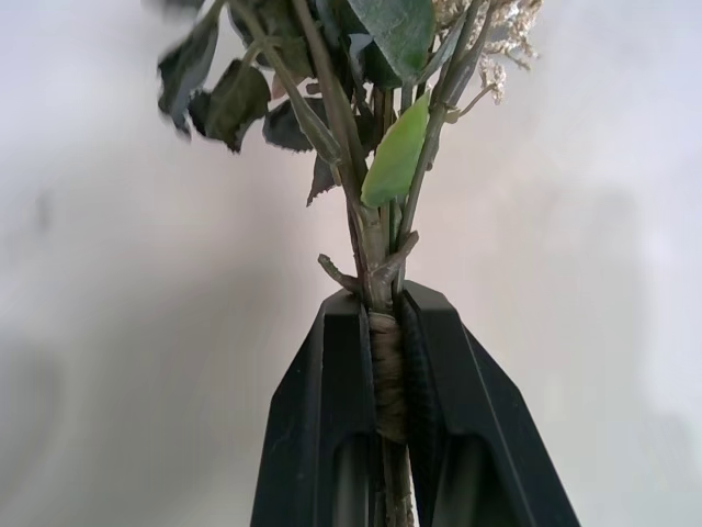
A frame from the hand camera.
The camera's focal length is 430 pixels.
**Question:** Estimate depth: the surface at 406,303. Answer in a sentence.
**Answer:** The photo places the surface at 406,303 at a depth of 8.1cm.

**Question:** Distance from camera to the surface at 441,332: does it exceed 3cm?
**Answer:** Yes

**Question:** Tell me how far into the scene the surface at 434,103 sits, measured from the camera. Answer in a sentence.
**Answer:** Seen from the camera, the surface at 434,103 lies at a depth of 8.3cm.

**Question:** Looking at this photo, what's the depth of the surface at 231,136? Answer in a sentence.
**Answer:** The photo places the surface at 231,136 at a depth of 11.0cm.

**Question:** What is the distance between the camera and the surface at 501,387? Answer in a sentence.
**Answer:** Measured from the camera, the surface at 501,387 is 6.6cm away.

**Question:** The surface at 409,326 closer than 10cm to the lens?
**Answer:** Yes

**Question:** Give me the depth of the surface at 347,300. Answer in a sentence.
**Answer:** The surface at 347,300 appears at a camera distance of 8.2cm.

**Question:** Please estimate how far the surface at 347,300 lies from the surface at 406,303. Answer in a sentence.
**Answer:** In the real scene, the surface at 347,300 and the surface at 406,303 are separated by 1.1cm, point to point.

